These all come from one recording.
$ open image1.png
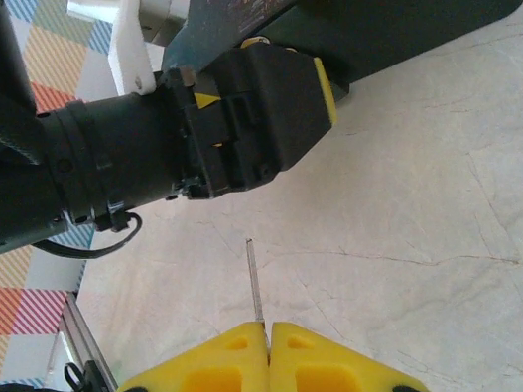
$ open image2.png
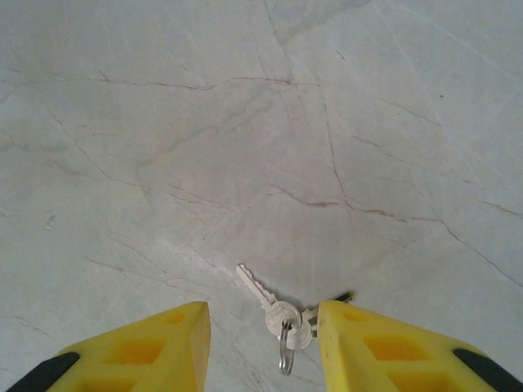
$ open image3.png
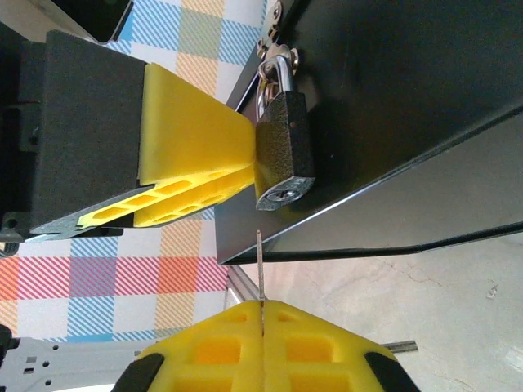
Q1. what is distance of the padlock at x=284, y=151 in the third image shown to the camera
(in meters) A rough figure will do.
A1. about 0.10 meters

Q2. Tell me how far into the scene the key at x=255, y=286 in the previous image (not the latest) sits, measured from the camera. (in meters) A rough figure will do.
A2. about 0.15 meters

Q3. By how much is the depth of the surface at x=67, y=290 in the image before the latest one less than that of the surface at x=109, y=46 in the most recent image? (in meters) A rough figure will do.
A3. 0.42 meters

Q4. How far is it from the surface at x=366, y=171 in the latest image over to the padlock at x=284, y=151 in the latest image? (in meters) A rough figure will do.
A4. about 0.03 meters

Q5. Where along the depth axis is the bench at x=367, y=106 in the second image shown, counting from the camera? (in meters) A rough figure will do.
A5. about 0.13 meters

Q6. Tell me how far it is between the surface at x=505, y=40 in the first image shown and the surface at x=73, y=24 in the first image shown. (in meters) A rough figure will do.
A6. about 0.67 meters

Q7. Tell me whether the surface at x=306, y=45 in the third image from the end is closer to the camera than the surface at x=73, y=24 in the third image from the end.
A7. yes

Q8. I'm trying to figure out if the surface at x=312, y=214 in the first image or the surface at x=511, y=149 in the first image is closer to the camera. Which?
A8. the surface at x=511, y=149 in the first image

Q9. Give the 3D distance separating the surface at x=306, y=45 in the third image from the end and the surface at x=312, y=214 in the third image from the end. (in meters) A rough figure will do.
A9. about 0.11 meters

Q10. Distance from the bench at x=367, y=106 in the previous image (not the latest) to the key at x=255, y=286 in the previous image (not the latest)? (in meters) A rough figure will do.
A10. about 0.09 meters

